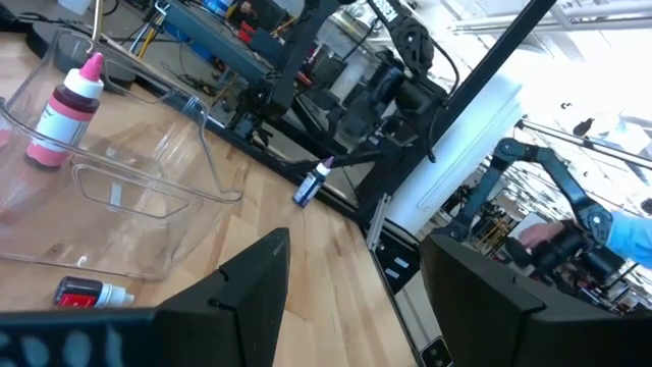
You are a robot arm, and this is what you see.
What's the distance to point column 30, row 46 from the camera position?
19.7 inches
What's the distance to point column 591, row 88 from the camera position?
137.4 inches
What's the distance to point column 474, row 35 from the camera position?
162.5 inches
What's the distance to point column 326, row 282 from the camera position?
18.8 inches
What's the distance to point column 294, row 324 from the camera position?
14.1 inches
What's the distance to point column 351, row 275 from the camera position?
21.9 inches
